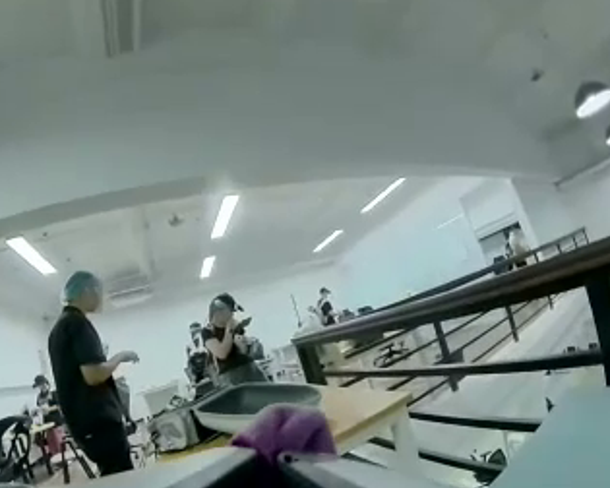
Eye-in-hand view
In terms of distance to the camera, between the spot at pixel (x=456, y=165) and the spot at pixel (x=277, y=138) the larger belongs to the spot at pixel (x=456, y=165).
From the lens, the spot at pixel (x=518, y=163) is about 421cm away.
The camera depth at the spot at pixel (x=57, y=113) is 161cm.
In this photo, of the spot at pixel (x=90, y=206) and the spot at pixel (x=386, y=138), the one closer to the camera is the spot at pixel (x=90, y=206).
The distance of the spot at pixel (x=57, y=113) from the spot at pixel (x=456, y=165) is about 393cm.
